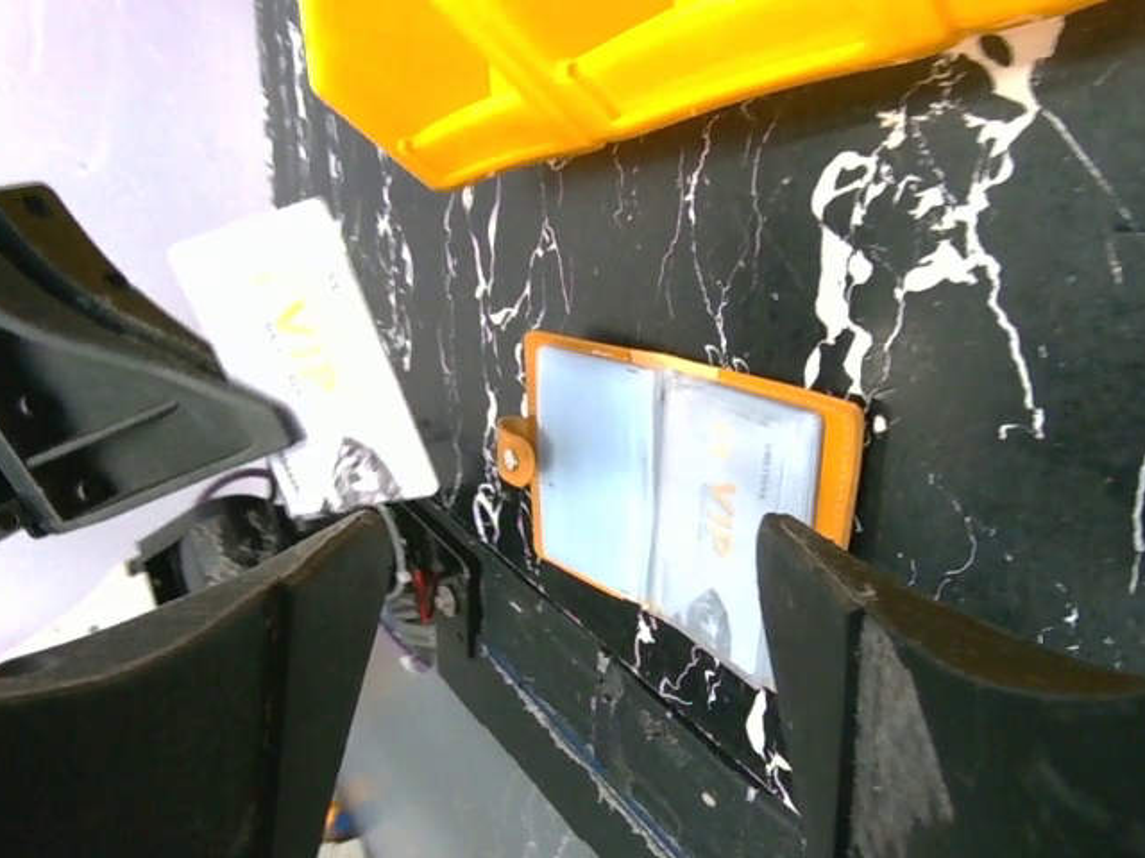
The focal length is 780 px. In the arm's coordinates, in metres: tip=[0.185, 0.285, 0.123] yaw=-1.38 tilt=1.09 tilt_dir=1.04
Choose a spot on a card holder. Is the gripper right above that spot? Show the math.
Card holder: at (661, 447)
Where the gripper would land: (901, 444)
Gap right in the picture ~ -0.087 m
Gap up in the picture ~ -0.017 m
Picture right, in the arm's axes = (cos(yaw), sin(yaw)) = (cos(-1.38), sin(-1.38)) = (0.190, -0.982)
Picture up, in the arm's axes = (-sin(yaw), cos(yaw)) = (0.982, 0.190)
Move = gap right * picture right + gap up * picture up = -0.087 * (0.190, -0.982) + (-0.017) * (0.982, 0.190) = (-0.033, 0.082) m
New position = tip + move = (0.185, 0.285) + (-0.033, 0.082) = (0.152, 0.367) m
Distance to move = sqrt((-0.033)**2 + 0.082**2) = 0.088 m
Lined up (within 0.02 m)? 0.088 >= 0.02, so no
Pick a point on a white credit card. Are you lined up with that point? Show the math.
White credit card: at (267, 276)
Where the gripper would land: (901, 444)
Gap right in the picture ~ -0.107 m
Gap up in the picture ~ 0.045 m
Picture right, in the arm's axes = (cos(yaw), sin(yaw)) = (cos(-1.38), sin(-1.38)) = (0.190, -0.982)
Picture up, in the arm's axes = (-sin(yaw), cos(yaw)) = (0.982, 0.190)
Move = gap right * picture right + gap up * picture up = -0.107 * (0.190, -0.982) + 0.045 * (0.982, 0.190) = (0.024, 0.114) m
New position = tip + move = (0.185, 0.285) + (0.024, 0.114) = (0.209, 0.399) m
Distance to move = sqrt(0.024**2 + 0.114**2) = 0.116 m
Lined up (within 0.02 m)? 0.116 >= 0.02, so no
